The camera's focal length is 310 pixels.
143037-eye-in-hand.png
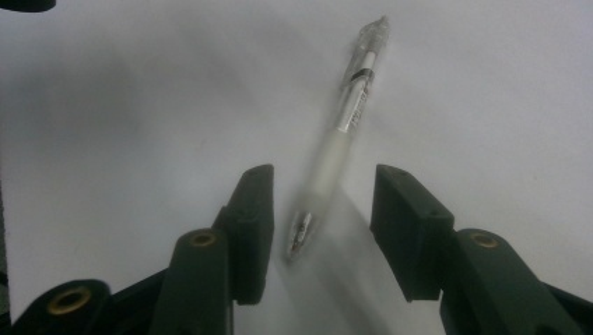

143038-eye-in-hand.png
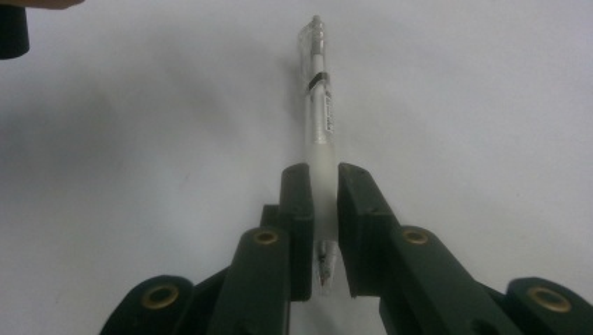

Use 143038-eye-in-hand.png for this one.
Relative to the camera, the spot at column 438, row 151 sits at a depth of 0.14 m.
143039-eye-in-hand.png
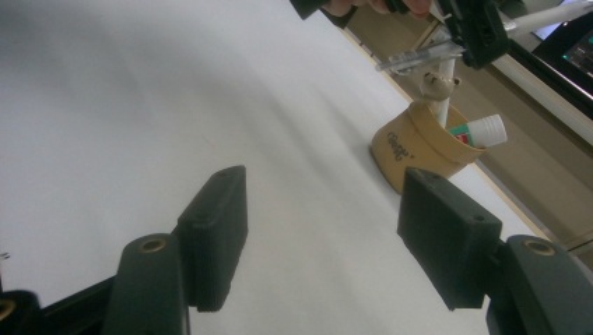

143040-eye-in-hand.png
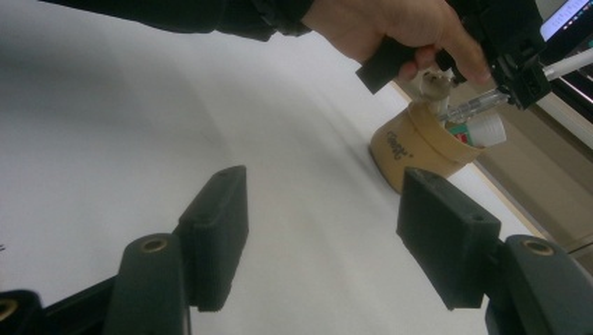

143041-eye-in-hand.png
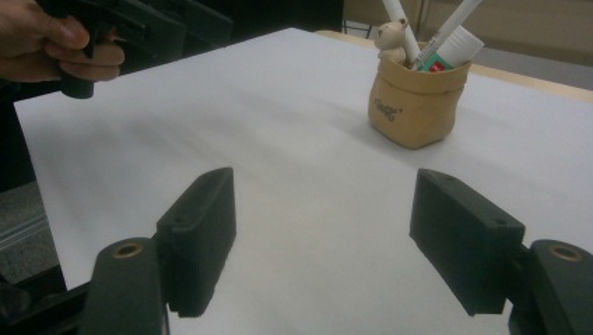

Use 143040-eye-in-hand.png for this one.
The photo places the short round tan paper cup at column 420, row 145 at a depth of 0.27 m.
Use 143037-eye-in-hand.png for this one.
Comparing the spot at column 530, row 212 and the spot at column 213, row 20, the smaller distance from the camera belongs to the spot at column 530, row 212.
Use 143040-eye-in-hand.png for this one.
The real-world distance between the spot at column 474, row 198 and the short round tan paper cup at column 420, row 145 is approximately 0.18 m.
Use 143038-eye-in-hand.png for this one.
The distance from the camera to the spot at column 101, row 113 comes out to 0.15 m.
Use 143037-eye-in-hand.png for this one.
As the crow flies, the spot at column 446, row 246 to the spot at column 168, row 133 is 0.12 m.
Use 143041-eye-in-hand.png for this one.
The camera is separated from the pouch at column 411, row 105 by 0.26 m.
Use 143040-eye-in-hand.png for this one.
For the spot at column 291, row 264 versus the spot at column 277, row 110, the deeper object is the spot at column 277, row 110.
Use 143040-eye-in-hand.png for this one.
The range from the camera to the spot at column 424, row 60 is 0.23 m.
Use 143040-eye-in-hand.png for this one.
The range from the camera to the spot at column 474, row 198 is 0.39 m.
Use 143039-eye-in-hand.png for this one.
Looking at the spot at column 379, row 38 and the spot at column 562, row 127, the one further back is the spot at column 379, row 38.
